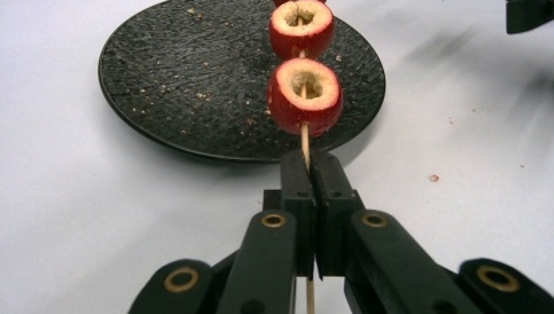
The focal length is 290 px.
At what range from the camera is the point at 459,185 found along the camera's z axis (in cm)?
19.4

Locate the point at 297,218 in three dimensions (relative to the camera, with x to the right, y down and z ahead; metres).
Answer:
(0.006, 0.017, 0.078)

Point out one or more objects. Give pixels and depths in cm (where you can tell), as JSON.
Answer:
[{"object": "plate", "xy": [166, 83], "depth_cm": 20.5}, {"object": "skewer", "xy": [304, 140]}]

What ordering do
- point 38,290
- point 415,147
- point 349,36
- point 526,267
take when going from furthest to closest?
point 349,36 → point 415,147 → point 526,267 → point 38,290

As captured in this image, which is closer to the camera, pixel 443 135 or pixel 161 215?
pixel 161 215

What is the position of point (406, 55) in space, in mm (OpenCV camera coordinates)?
(129, -102, 289)

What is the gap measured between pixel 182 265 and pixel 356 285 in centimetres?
4.2

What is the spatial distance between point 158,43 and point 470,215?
0.254m

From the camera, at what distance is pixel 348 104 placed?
0.207 metres

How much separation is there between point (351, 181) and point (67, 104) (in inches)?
7.90

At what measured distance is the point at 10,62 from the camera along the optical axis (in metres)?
0.221

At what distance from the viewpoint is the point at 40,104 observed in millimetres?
198

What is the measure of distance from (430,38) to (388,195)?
0.227 metres

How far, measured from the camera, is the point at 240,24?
266 millimetres

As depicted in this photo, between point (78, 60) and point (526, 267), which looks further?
point (78, 60)

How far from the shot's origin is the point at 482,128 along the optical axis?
0.231m

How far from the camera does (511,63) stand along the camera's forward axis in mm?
299

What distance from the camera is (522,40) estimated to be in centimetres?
33.3
